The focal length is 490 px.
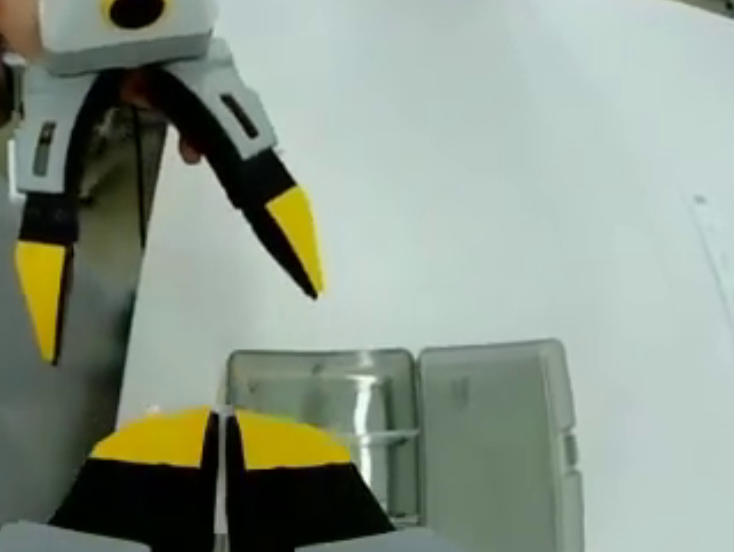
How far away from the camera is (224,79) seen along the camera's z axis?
204 mm

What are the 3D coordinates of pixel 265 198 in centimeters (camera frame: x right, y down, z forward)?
(-4.3, -3.3, 20.2)

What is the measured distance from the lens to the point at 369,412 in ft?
1.066

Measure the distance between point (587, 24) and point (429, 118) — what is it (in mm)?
385

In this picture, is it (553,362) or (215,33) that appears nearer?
(553,362)

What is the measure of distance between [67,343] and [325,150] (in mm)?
276

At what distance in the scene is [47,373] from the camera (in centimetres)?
25.7

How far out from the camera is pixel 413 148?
1.464ft

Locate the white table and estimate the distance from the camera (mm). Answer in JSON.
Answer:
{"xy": [521, 125], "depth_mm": 482}

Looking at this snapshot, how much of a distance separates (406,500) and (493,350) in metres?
0.111

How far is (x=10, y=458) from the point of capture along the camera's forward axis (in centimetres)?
21.5

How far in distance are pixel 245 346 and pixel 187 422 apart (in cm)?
24.3

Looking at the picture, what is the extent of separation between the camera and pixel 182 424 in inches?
3.82

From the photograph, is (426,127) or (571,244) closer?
(571,244)

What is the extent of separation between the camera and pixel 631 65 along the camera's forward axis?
0.579 meters

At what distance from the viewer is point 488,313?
37.4cm

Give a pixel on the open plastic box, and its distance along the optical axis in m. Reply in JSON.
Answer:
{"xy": [498, 438], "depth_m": 0.306}

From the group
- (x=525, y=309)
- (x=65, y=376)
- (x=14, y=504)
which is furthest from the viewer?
(x=525, y=309)

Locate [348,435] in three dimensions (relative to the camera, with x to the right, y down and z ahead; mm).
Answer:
(-7, 106, 315)
